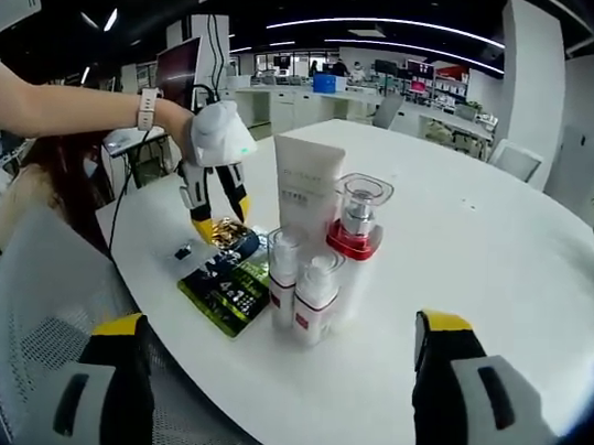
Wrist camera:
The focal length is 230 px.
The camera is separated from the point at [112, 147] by 16.7in.
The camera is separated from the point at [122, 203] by 17.0in.
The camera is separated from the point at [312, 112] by 99.3in.
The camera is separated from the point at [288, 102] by 105.2in.
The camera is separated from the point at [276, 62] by 182.0in.
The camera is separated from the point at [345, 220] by 6.4in.
